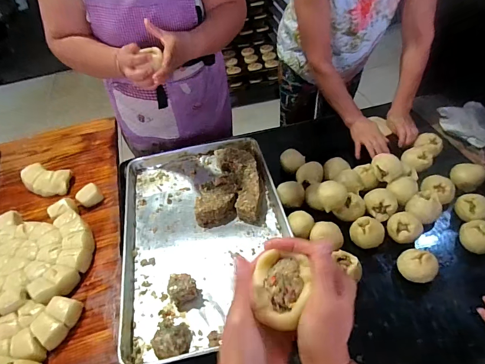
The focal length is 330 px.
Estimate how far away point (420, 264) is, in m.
0.698
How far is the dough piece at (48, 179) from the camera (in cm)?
98.7
